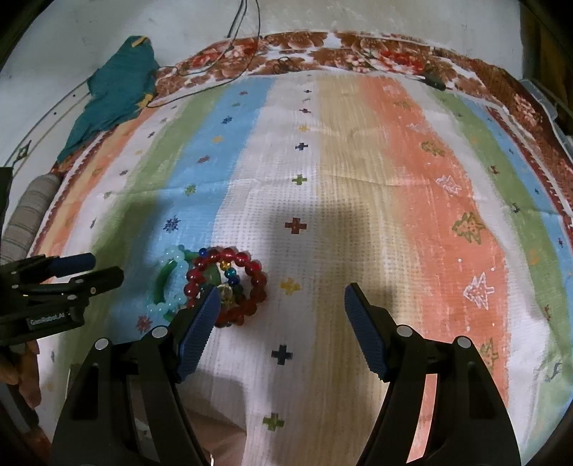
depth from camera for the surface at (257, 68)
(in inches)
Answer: 20.0 inches
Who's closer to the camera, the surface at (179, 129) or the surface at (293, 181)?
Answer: the surface at (293, 181)
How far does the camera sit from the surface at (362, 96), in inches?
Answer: 13.7 inches
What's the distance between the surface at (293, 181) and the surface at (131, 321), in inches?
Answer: 9.1 inches
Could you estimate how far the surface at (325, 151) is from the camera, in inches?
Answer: 10.2 inches
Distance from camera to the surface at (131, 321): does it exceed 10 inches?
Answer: no
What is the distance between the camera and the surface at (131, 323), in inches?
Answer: 6.8 inches
